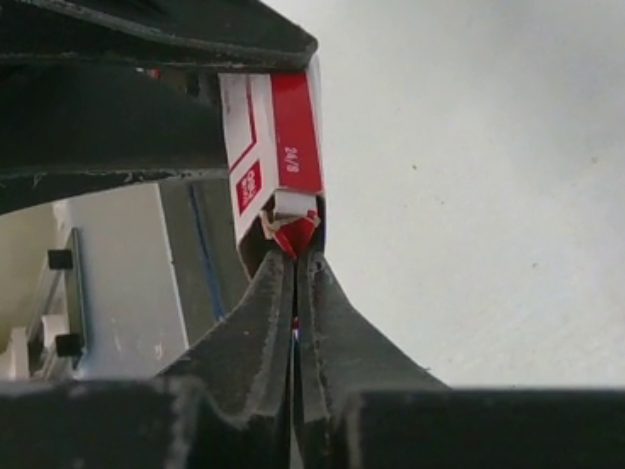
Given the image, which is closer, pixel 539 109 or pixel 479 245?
pixel 539 109

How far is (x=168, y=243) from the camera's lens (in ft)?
1.735

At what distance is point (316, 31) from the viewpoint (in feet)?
1.120

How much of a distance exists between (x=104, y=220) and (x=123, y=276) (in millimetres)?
106

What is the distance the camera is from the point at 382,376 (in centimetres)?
8.1

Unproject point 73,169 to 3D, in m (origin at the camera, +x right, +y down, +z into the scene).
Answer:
(-0.065, -0.018, 0.179)

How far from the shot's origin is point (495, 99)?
236mm

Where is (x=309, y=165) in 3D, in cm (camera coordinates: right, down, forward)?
(-0.1, -1.6, 15.6)

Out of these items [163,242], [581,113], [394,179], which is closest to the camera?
[581,113]

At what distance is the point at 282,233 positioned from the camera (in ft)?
0.477

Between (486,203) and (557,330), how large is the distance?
0.169 ft

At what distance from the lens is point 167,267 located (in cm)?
53.4

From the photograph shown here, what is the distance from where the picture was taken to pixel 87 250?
802 mm

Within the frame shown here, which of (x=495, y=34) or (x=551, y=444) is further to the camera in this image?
(x=495, y=34)

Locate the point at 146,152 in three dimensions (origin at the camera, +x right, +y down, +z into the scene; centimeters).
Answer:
(-4.8, -2.4, 18.9)

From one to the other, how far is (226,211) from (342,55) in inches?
6.00

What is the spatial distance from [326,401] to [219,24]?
12.3 cm

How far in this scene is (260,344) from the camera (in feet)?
0.300

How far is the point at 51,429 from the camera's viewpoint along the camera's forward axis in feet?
0.109

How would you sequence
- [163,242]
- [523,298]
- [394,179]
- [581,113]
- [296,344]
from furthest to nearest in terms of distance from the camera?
[163,242] > [394,179] > [523,298] > [581,113] > [296,344]

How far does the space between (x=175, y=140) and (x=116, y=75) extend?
1.27 inches

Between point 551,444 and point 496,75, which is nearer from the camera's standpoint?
point 551,444

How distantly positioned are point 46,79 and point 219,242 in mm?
253
